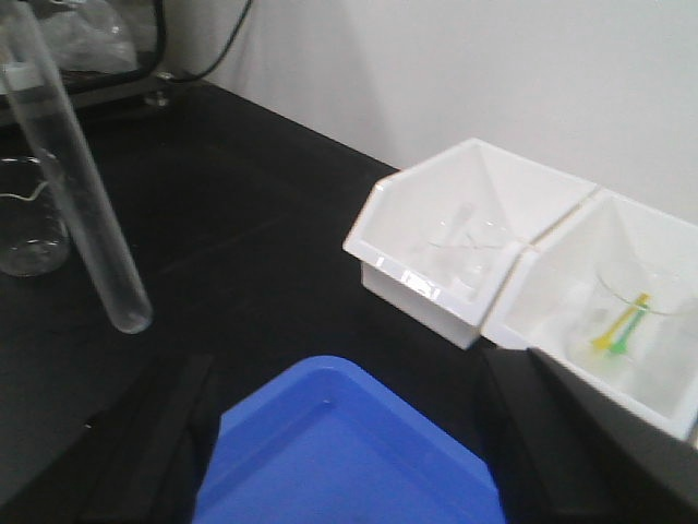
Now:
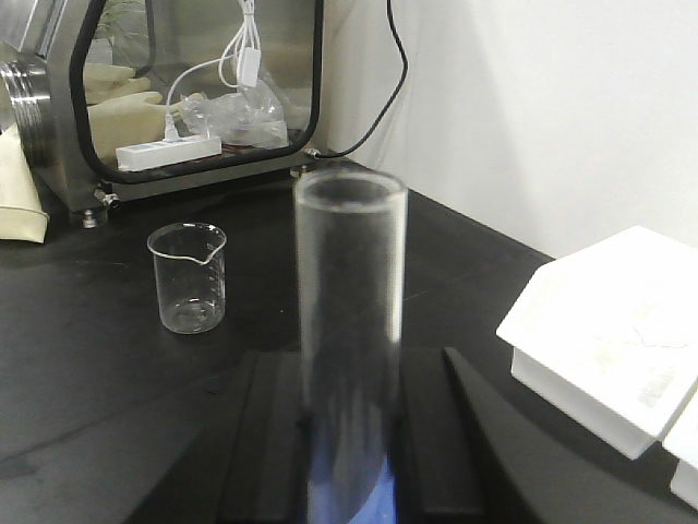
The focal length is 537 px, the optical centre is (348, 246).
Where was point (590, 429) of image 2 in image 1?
[428, 326]
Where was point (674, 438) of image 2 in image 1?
[490, 325]
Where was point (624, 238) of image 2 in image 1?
[462, 151]
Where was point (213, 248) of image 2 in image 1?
[39, 183]
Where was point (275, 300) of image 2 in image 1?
[128, 235]
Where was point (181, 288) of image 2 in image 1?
[15, 230]
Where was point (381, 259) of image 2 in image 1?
moved
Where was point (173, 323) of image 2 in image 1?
[12, 267]
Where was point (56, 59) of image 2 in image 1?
out of view
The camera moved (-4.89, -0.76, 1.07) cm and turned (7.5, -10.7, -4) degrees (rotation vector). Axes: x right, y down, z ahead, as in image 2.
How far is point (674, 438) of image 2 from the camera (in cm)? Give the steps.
Same point in image 1: (490, 325)
Lens distortion: small
Without the rotation = (490, 325) rotated by (-7.5, 10.7, 4) degrees = (602, 422)
Shift in x = 602 − 674 = -72 px
Pixels from centre = 602 − 348 = 254 px
Depth = (focal length × move right − pixels from centre × move ahead) ÷ shift = (537 × (-4.89) − 254 × 1.07) ÷ (-72) = (-2625.93 − 271.78) ÷ (-72) = -2897.71 ÷ (-72) = 40.2 cm
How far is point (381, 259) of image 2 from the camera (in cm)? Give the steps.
Same point in image 1: it moved, so can't triangulate
Depth by eye ≈ 9.0 cm
